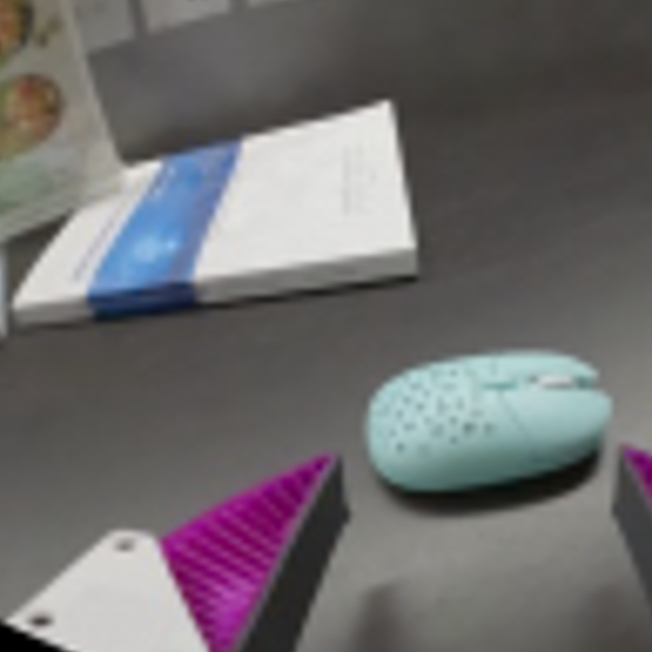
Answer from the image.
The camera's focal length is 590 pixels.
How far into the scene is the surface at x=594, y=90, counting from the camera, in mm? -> Maybe 567 mm.
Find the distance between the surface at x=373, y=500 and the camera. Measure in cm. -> Around 24.3 cm.
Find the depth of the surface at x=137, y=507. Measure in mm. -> It's 263 mm away.
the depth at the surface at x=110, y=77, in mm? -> I'd estimate 524 mm.
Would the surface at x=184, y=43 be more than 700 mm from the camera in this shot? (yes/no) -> No
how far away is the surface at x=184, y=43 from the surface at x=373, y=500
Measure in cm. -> Close to 47.1 cm.
